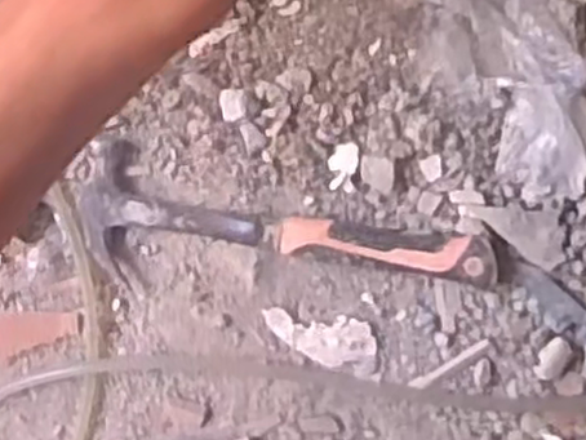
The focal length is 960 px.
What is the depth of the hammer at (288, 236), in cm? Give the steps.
Edge pixels: (87, 178), (491, 287)
Physical span parallel to the image plane ≈ 29.2 cm
Span in the image = sqrt((491 - 87)^2 + (287 - 178)^2) = 418 px
Distance from the camera = focal length * physical span / span in the image = 960 * 29.2 / 418 = 67.1 cm
